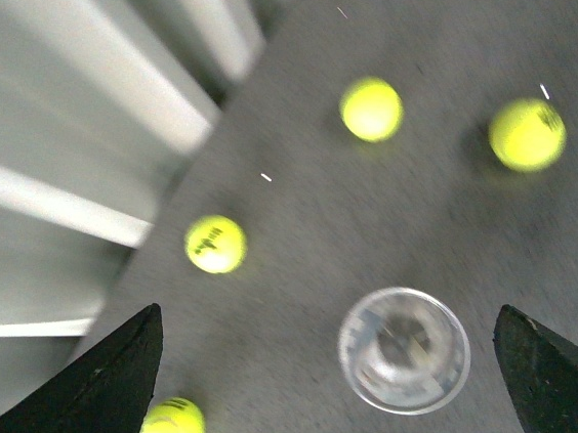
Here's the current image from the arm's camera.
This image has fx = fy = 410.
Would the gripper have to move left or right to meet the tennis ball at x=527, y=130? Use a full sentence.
Relative to the gripper, the tennis ball at x=527, y=130 is on the right.
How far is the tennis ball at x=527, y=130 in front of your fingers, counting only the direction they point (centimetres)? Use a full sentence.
Looking down the gripper's axis, the fingertips are behind the tennis ball at x=527, y=130 by 32.3 cm.
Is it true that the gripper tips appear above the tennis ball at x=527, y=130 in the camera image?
No.
